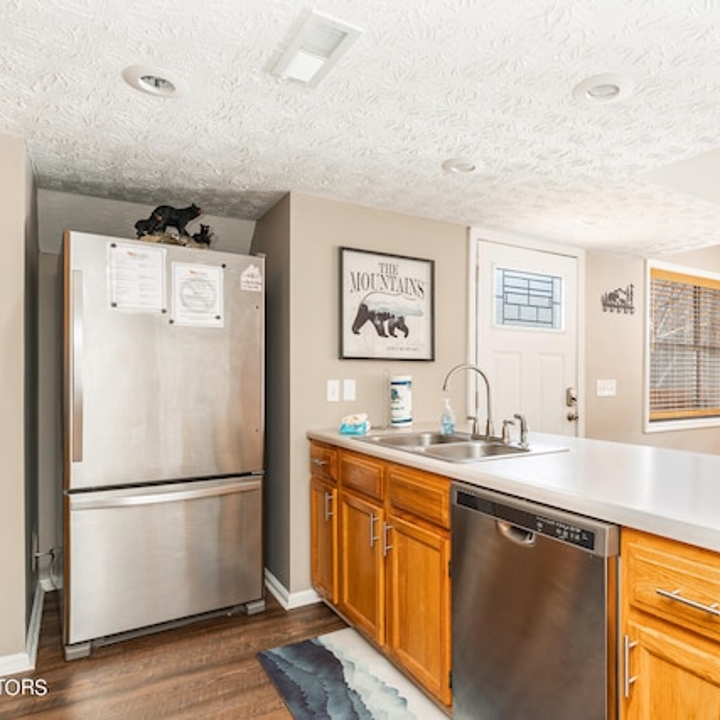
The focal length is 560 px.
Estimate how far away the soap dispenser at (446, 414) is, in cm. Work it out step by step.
Edges: (447, 398), (447, 435)
True span ≈ 18.5 cm
Apparent span = 435 - 398 = 37 px
Distance = focal length × true span / apparent span = 560 × 18.5 / 37 = 280.0 cm
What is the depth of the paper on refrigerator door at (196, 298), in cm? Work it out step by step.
Edges: (196, 263), (196, 326)
True span ≈ 28.7 cm
Apparent span = 326 - 263 = 63 px
Distance = focal length × true span / apparent span = 560 × 28.7 / 63 = 255.1 cm
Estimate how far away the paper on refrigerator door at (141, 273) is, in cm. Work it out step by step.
Edges: (139, 245), (139, 311)
True span ≈ 28.7 cm
Apparent span = 311 - 245 = 66 px
Distance = focal length × true span / apparent span = 560 × 28.7 / 66 = 243.5 cm
